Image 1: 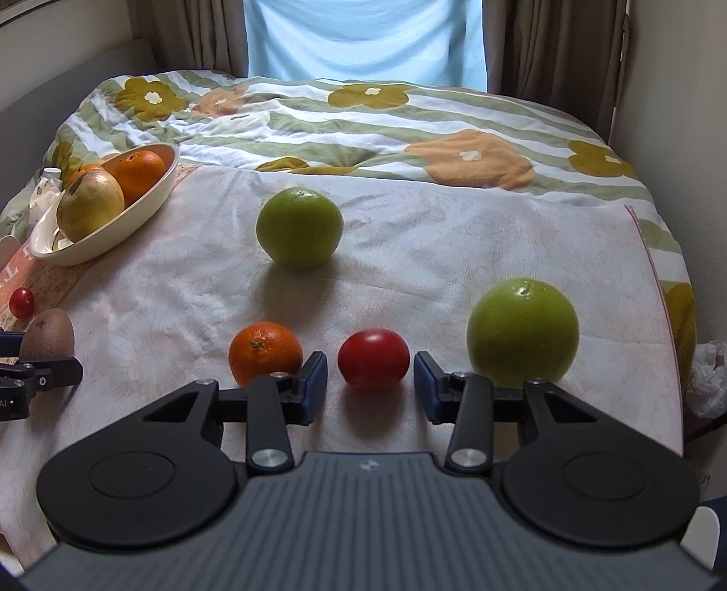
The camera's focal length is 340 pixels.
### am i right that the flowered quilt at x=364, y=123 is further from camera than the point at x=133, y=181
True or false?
True

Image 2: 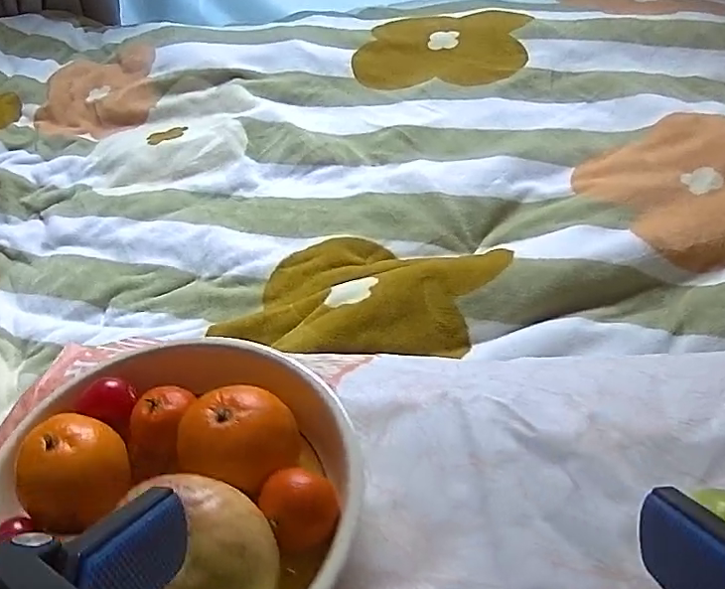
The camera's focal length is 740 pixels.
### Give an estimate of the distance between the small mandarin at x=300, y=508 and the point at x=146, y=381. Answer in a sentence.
Going straight from the small mandarin at x=300, y=508 to the point at x=146, y=381 covers 0.134 m.

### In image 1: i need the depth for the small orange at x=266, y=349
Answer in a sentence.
The small orange at x=266, y=349 is at a depth of 0.146 m.

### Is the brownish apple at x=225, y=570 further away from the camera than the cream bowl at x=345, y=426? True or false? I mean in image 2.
False

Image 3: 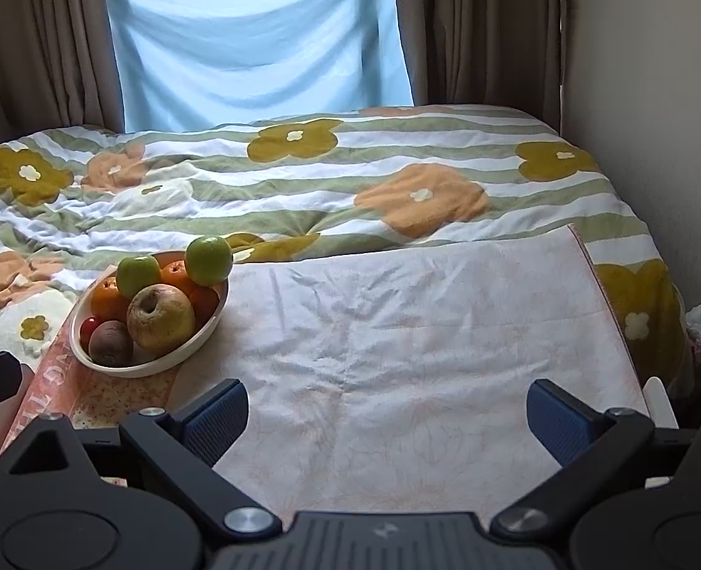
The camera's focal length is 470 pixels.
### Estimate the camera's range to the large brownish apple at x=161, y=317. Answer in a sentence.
The camera sees the large brownish apple at x=161, y=317 at a depth of 0.427 m.

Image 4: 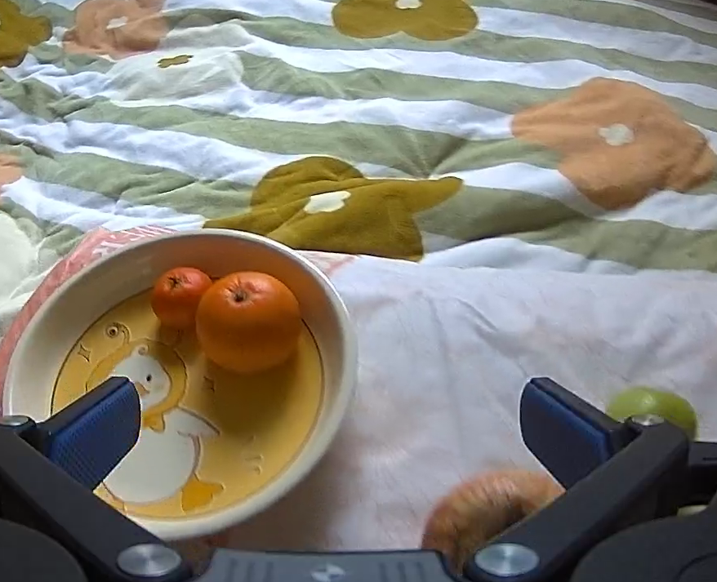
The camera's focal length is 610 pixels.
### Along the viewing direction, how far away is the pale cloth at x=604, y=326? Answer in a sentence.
Looking through the camera, the pale cloth at x=604, y=326 is about 0.351 m away.

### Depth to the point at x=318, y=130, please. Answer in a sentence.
The point at x=318, y=130 appears at a camera distance of 0.812 m.

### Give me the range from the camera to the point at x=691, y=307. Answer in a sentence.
Seen from the camera, the point at x=691, y=307 lies at a depth of 0.357 m.

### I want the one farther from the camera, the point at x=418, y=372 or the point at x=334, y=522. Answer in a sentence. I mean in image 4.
Checking the point at x=418, y=372 against the point at x=334, y=522, the farther from the camera turns out to be the point at x=418, y=372.

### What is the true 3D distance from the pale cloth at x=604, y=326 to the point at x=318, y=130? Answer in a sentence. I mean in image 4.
The distance of the pale cloth at x=604, y=326 from the point at x=318, y=130 is about 0.560 m.

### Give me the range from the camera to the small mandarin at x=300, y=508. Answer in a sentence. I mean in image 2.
From where the picture was taken, the small mandarin at x=300, y=508 is about 0.299 m away.

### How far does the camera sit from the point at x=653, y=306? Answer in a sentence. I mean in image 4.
The camera sees the point at x=653, y=306 at a depth of 0.364 m.

